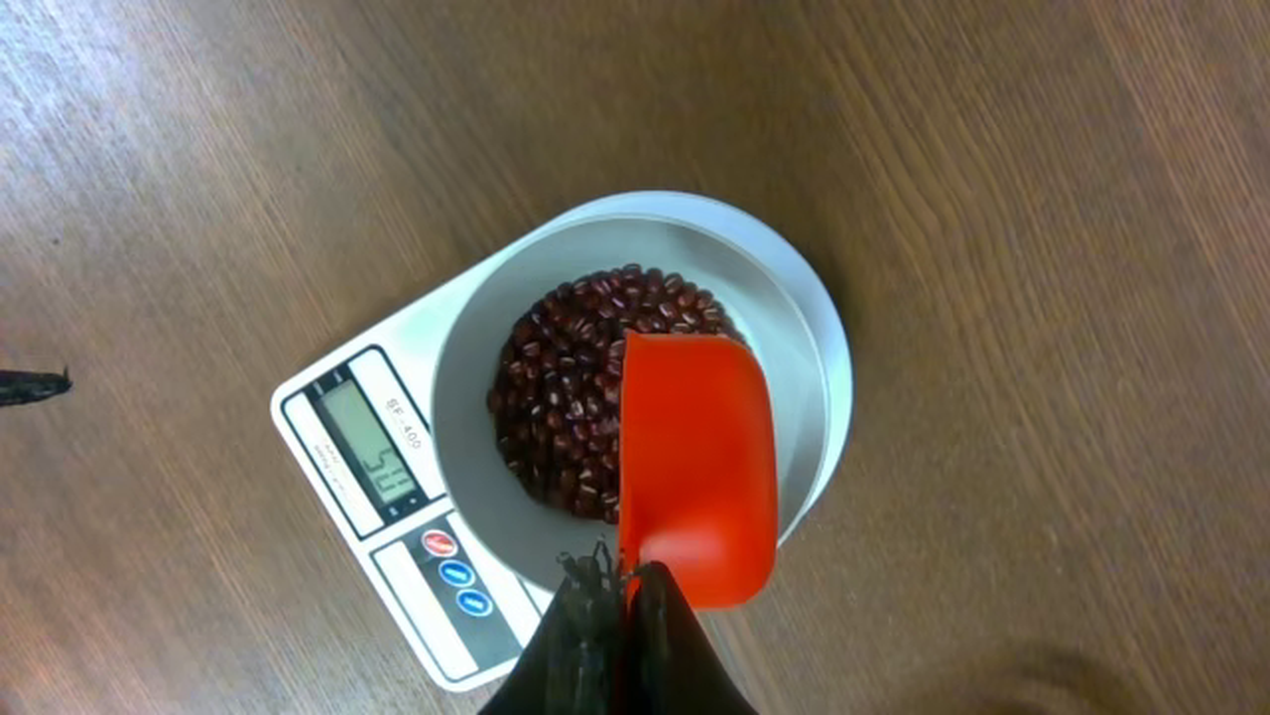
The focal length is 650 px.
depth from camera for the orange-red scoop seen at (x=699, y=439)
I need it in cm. 10.9 cm
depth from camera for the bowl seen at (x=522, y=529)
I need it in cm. 21.4 cm
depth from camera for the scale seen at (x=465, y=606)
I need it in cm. 27.1 cm
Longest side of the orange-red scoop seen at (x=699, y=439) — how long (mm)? 48 mm
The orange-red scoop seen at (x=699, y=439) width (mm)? 26 mm
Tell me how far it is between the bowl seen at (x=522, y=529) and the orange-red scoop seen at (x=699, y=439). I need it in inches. 4.8 in
